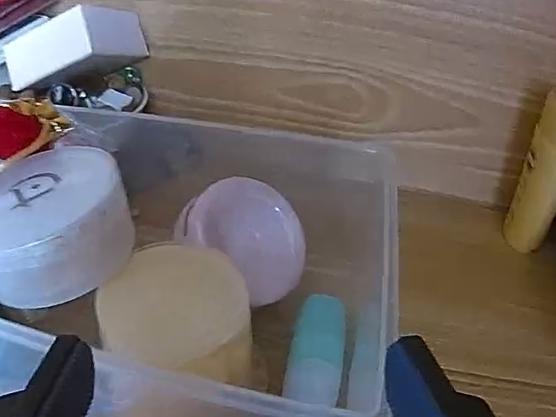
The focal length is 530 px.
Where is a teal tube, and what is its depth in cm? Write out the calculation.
Position in the image: (313, 347)
Edge pixels: (290, 345), (344, 354)
Span in the image = √((344 - 290)² + (354 - 345)²) = 55 px
Real span ≈ 2.5 cm
Depth = focal length · real span / span in the image = 530 · 2.5 / 55 = 24.1 cm
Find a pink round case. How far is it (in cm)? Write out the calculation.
Position in the image: (245, 227)
Edge pixels: (202, 192), (300, 281)
Span in the image = √((300 - 202)² + (281 - 192)²) = 132 px
Real span ≈ 6.3 cm
Depth = focal length · real span / span in the image = 530 · 6.3 / 132 = 25.3 cm
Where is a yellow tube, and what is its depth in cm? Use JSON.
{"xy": [542, 171], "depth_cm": 27.5}
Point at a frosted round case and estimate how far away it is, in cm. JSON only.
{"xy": [49, 220], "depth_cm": 16.6}
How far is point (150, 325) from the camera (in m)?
0.169
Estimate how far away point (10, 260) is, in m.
0.162
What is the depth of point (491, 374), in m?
0.232
